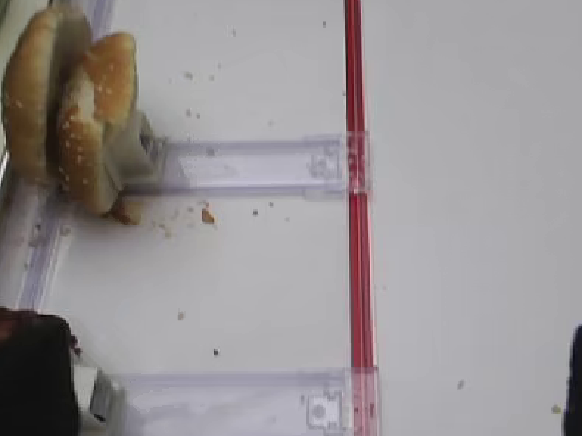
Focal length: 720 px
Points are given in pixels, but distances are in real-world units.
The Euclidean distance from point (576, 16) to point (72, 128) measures 0.314m.
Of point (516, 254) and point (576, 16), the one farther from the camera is point (576, 16).
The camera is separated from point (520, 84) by 0.417m.
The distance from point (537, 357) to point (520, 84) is 0.167m.
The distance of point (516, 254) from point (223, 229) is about 0.151m.
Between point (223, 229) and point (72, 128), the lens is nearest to point (72, 128).
